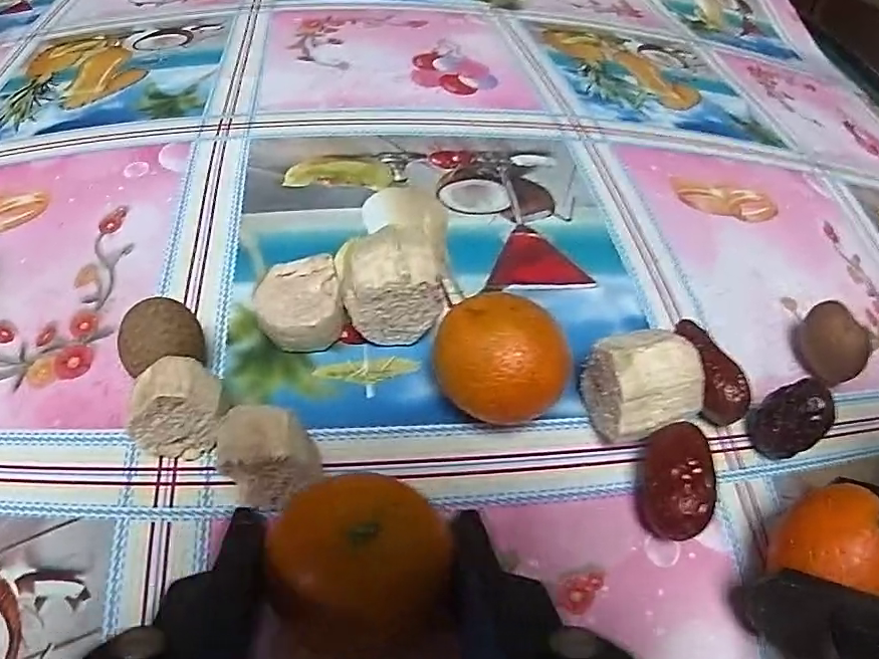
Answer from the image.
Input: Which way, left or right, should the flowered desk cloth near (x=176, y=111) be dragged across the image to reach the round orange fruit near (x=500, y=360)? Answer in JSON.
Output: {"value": "right"}
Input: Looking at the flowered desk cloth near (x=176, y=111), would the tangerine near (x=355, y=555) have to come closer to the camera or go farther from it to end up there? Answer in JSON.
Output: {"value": "farther"}
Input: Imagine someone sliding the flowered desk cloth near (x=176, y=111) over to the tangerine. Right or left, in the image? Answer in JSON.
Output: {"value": "right"}
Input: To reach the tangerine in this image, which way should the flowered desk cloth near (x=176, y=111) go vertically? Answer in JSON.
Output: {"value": "down"}
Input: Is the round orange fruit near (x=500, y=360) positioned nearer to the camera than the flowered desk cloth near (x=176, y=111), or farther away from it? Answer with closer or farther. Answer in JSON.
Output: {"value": "closer"}
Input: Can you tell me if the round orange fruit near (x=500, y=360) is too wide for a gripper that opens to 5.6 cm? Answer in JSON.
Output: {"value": false}
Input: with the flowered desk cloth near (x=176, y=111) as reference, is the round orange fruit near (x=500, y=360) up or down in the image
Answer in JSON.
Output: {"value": "down"}
